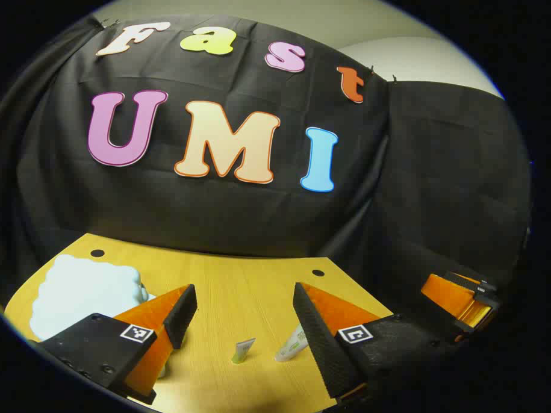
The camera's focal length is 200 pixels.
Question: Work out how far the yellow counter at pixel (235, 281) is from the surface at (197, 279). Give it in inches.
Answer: I'd say 4.7 in.

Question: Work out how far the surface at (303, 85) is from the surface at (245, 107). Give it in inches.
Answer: I'd say 10.9 in.

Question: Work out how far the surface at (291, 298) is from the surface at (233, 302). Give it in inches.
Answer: I'd say 6.8 in.

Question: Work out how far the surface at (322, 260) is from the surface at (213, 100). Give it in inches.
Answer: I'd say 32.2 in.

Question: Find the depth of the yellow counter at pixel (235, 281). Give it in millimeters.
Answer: Somewhere near 541 mm.

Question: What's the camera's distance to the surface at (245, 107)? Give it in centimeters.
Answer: About 57.2 cm.

